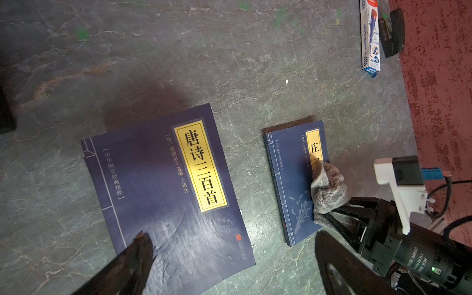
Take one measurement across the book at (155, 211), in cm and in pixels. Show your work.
Actual size ≈ 12.6 cm
Edge pixels: (107, 226), (233, 189)
Apparent size = √((233 - 107)² + (226 - 189)²) = 131 px
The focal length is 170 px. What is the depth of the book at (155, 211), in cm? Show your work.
Distance from the camera = focal length × actual size / apparent size = 170 × 12.6 / 131 = 16.4 cm
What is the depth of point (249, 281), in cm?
25.8
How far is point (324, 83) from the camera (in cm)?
36.1
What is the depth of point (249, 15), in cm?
29.9
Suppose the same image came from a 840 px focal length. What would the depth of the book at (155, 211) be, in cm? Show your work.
Distance from the camera = focal length × actual size / apparent size = 840 × 12.6 / 131 = 80.8 cm
